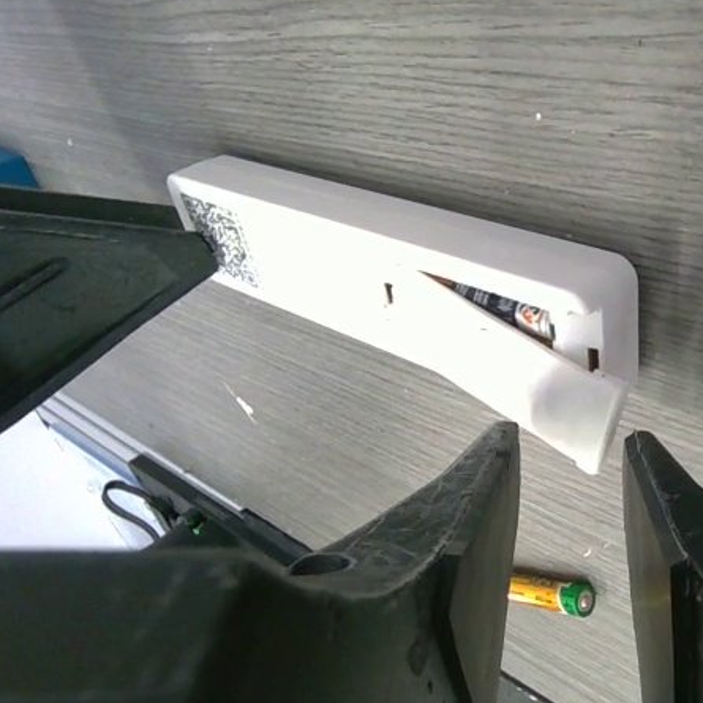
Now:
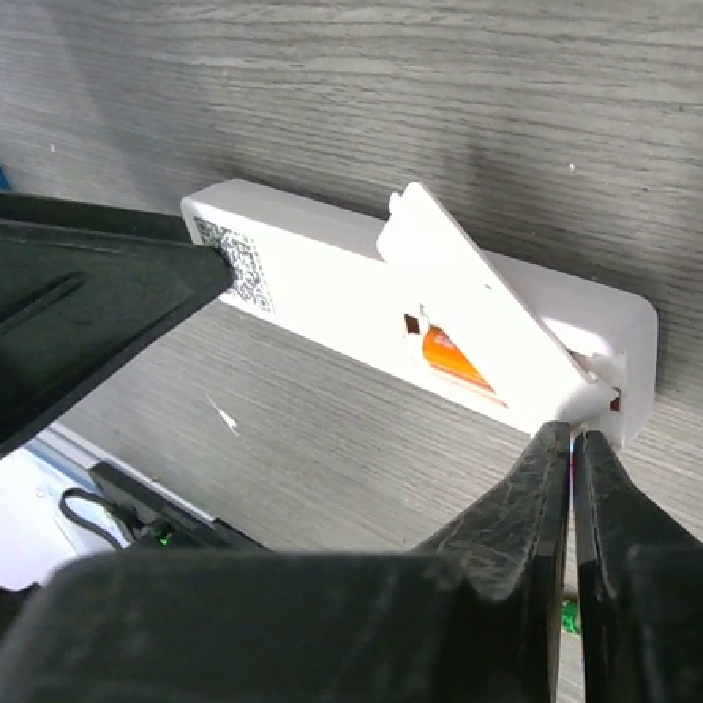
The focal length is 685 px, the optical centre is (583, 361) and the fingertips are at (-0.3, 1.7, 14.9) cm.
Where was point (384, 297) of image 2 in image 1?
[363, 267]
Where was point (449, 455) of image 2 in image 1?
[447, 433]
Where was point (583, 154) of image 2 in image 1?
[548, 101]
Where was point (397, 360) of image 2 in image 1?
[378, 330]
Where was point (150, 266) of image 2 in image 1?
[131, 251]
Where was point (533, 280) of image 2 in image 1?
[504, 240]
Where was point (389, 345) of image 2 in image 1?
[372, 317]
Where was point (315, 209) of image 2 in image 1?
[296, 181]
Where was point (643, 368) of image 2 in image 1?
[623, 329]
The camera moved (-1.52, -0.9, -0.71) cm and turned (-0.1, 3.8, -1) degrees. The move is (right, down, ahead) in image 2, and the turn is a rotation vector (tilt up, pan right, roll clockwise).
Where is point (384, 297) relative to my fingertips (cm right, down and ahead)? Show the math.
Same point in image 1: (363, 267)
Lens distortion: small
With the camera's turn undone = (363, 267) rotated by (0.1, -3.8, 1) degrees = (313, 259)
Parallax in x = 313 - 384 = -71 px
Pixels from centre = 313 - 583 = -270 px
Depth = (focal length * move right - pixels from centre * move ahead) / parallax = (685 * (-1.52) - (-270) * (-0.71)) / (-71) = (-1041.2 - 191.7) / (-71) = -1232.9 / (-71) = 17.4 cm
Right of the camera = (x - centre x) * depth / focal length = (384 - 583) * 17.4 / 685 = -5.1 cm
Down from the camera = (y - centre y) * depth / focal length = (297 - 361) * 17.4 / 685 = -1.6 cm
From the fingertips = (right, down, depth) - fingertips = (-5.1, -1.6, 17.4) - (-0.3, 1.7, 14.9) = (-4.8, -3.3, 2.5) cm
If I closed now, would that point be between the fingertips? no
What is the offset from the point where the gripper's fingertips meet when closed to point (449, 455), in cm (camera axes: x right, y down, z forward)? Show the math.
Same point in image 1: (447, 433)
Lens distortion: small
With the camera's turn undone = (447, 433) rotated by (0.1, -3.8, 1) degrees = (398, 430)
Parallax in x = 398 - 449 = -51 px
Pixels from centre = 398 - 583 = -185 px
Depth = (focal length * move right - pixels from centre * move ahead) / parallax = (685 * (-1.52) - (-185) * (-0.71)) / (-51) = (-1041.2 - 131.35) / (-51) = -1172.55 / (-51) = 23.0 cm
Right of the camera = (x - centre x) * depth / focal length = (449 - 583) * 23.0 / 685 = -4.5 cm
Down from the camera = (y - centre y) * depth / focal length = (455 - 361) * 23.0 / 685 = 3.2 cm
From the fingertips = (right, down, depth) - fingertips = (-4.5, 3.2, 23.0) - (-0.3, 1.7, 14.9) = (-4.2, 1.5, 8.1) cm
If I closed now, would that point be between the fingertips? no
